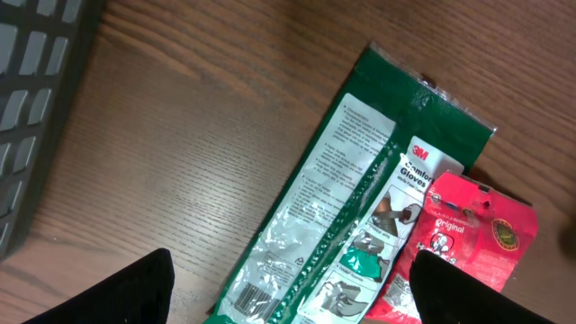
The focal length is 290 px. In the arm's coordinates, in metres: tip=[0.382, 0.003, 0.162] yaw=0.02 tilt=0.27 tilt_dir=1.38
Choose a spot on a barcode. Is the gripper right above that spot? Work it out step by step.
Barcode: pixel (255, 304)
Where the gripper would land: (278, 163)
Gap right in the image ≈ -0.022 m
Gap up in the image ≈ -0.137 m
Image right, in the arm's axes = (cos(yaw), sin(yaw)) = (cos(0.02), sin(0.02)) = (1.000, 0.020)
Image up, in the arm's axes = (-sin(yaw), cos(yaw)) = (-0.020, 1.000)
Move = gap right × image right + gap up × image up = -0.022 × (1.000, 0.020) + (-0.137) × (-0.020, 1.000) = (-0.019, -0.137) m
Target = tip + move = (0.382, 0.003) + (-0.019, -0.137) = (0.363, -0.134) m
Length of the move = √((-0.019)² + (-0.137)²) = 0.138 m
Lined up (within 0.02 m)? 0.138 ≥ 0.02, so no
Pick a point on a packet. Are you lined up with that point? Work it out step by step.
Packet: pixel (394, 134)
Where the gripper would land: (278, 163)
Gap right in the image ≈ 0.100 m
Gap up in the image ≈ 0.028 m
Image right, in the arm's axes = (cos(yaw), sin(yaw)) = (cos(0.02), sin(0.02)) = (1.000, 0.020)
Image up, in the arm's axes = (-sin(yaw), cos(yaw)) = (-0.020, 1.000)
Move = gap right × image right + gap up × image up = 0.100 × (1.000, 0.020) + 0.028 × (-0.020, 1.000) = (0.099, 0.030) m
Target = tip + move = (0.382, 0.003) + (0.099, 0.030) = (0.481, 0.033) m
Length of the move = √(0.099² + 0.030²) = 0.103 m
Lined up (within 0.02 m)? 0.103 ≥ 0.02, so no
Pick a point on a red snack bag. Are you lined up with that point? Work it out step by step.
Red snack bag: pixel (477, 226)
Where the gripper would land: (278, 163)
Gap right in the image ≈ 0.172 m
Gap up in the image ≈ -0.049 m
Image right, in the arm's axes = (cos(yaw), sin(yaw)) = (cos(0.02), sin(0.02)) = (1.000, 0.020)
Image up, in the arm's axes = (-sin(yaw), cos(yaw)) = (-0.020, 1.000)
Move = gap right × image right + gap up × image up = 0.172 × (1.000, 0.020) + (-0.049) × (-0.020, 1.000) = (0.173, -0.046) m
Target = tip + move = (0.382, 0.003) + (0.173, -0.046) = (0.555, -0.043) m
Length of the move = √(0.173² + (-0.046)²) = 0.179 m
Lined up (within 0.02 m)? 0.179 ≥ 0.02, so no
